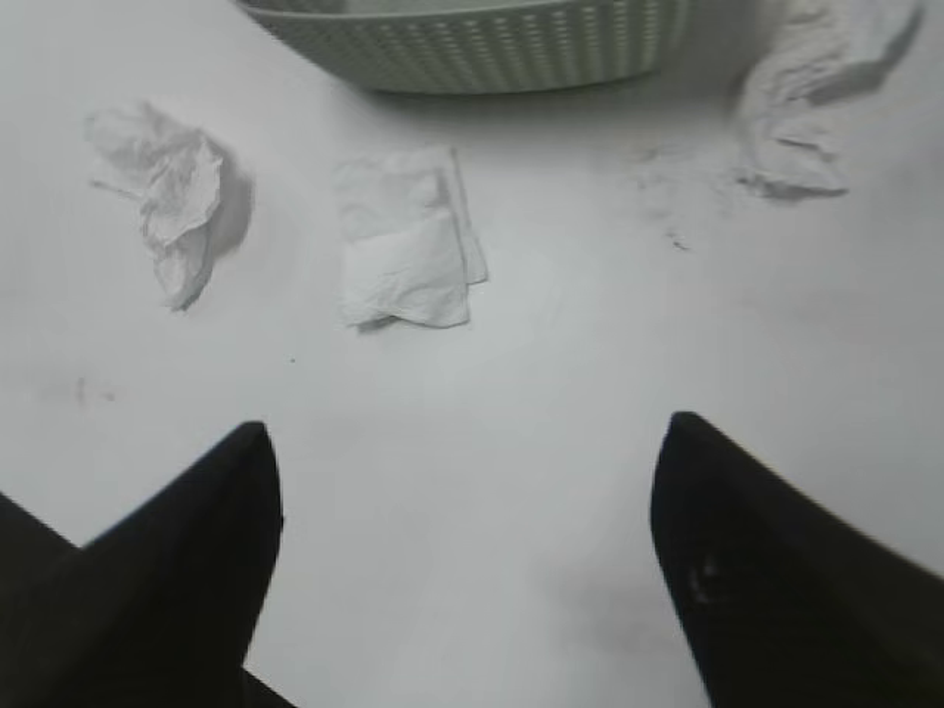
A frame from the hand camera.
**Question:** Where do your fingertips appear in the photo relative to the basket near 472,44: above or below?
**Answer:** Below.

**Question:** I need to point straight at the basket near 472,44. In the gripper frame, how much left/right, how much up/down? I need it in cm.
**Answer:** Right 0.6 cm, then up 5.6 cm.

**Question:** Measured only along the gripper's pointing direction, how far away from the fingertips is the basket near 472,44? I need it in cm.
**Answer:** 20.5 cm.

